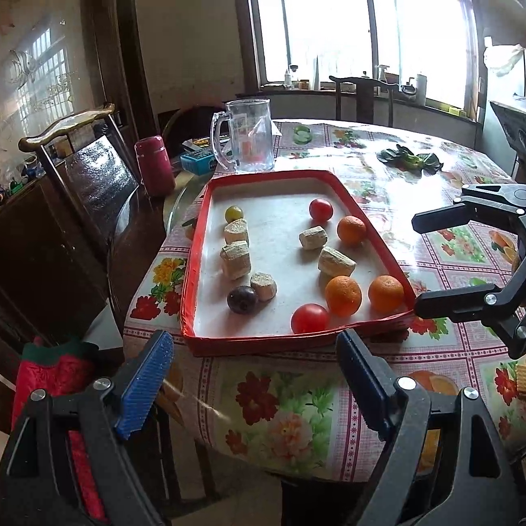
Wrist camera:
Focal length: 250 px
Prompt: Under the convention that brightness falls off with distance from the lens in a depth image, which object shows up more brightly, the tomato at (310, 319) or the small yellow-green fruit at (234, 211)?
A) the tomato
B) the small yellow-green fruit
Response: A) the tomato

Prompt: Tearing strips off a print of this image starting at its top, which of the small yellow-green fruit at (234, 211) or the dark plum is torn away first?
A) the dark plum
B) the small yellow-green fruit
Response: B) the small yellow-green fruit

